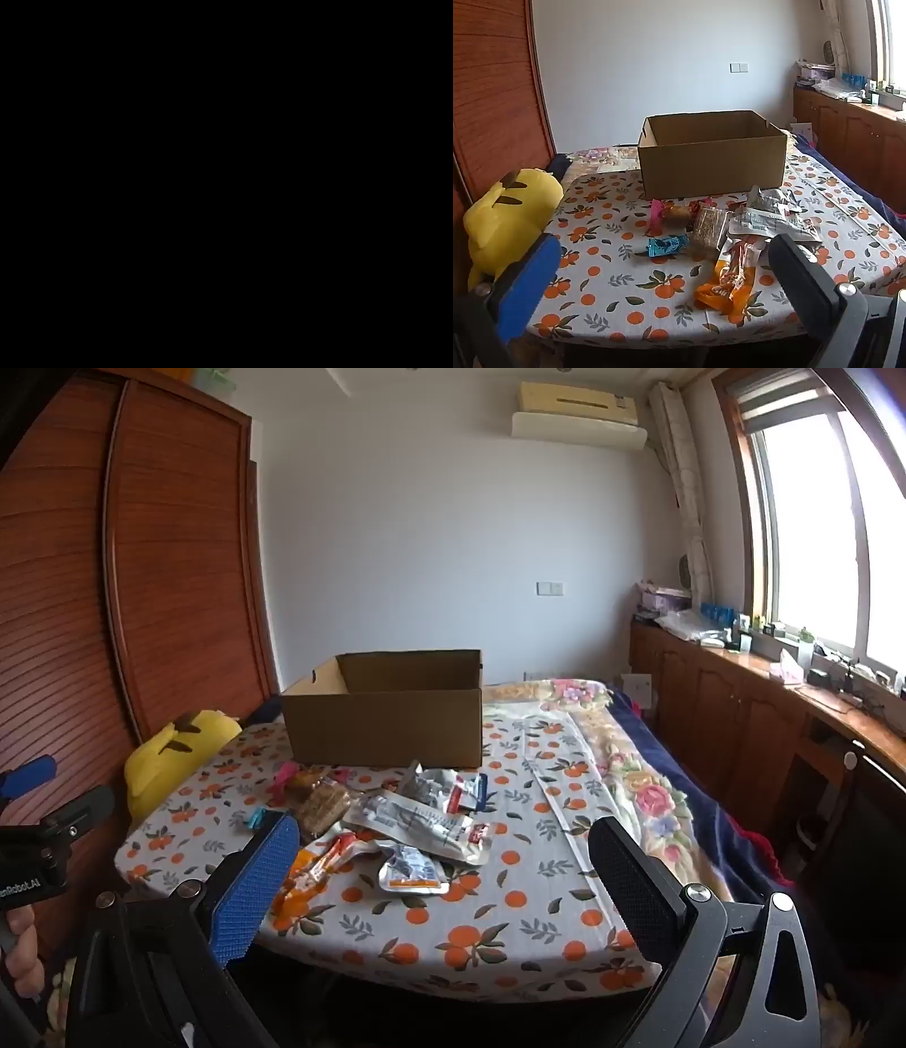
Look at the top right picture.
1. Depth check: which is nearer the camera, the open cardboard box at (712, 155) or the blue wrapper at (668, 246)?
The nearer one is the blue wrapper.
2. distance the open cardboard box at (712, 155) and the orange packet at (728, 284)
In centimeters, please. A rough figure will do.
26 centimeters or so.
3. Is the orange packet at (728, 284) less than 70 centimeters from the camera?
Yes.
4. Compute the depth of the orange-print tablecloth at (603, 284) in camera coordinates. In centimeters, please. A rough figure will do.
32 centimeters.
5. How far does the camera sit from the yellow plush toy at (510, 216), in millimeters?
Somewhere near 572 millimeters.
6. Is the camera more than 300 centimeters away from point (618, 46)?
No.
